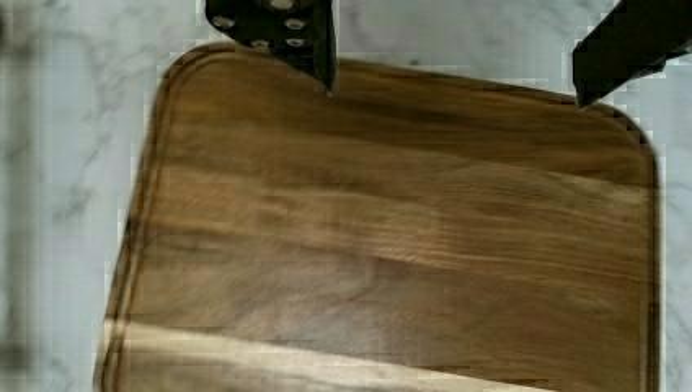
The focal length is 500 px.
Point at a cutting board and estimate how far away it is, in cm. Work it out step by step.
Position in the image: (392, 236)
Endpoints: (129, 218), (656, 218)
Apparent size = 656 - 129 = 527 px
Actual size: about 39.3 cm
Distance = focal length * actual size / apparent size = 500 * 39.3 / 527 = 37.3 cm
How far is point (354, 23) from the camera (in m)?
0.407
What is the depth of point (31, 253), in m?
0.361
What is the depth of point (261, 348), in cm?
34.8
